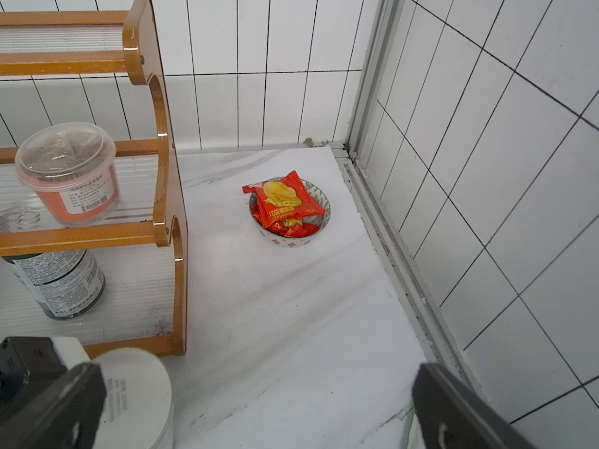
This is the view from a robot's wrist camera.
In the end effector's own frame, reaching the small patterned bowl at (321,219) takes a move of 86 millimeters to the right, 154 millimeters down and 347 millimeters forward.
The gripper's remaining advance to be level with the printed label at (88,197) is 192 millimeters.
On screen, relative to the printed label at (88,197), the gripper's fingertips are lower.
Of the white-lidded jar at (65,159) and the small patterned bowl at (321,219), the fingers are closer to the white-lidded jar.
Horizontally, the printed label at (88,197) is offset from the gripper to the left.
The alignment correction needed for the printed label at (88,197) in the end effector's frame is 153 millimeters to the left and 43 millimeters down.
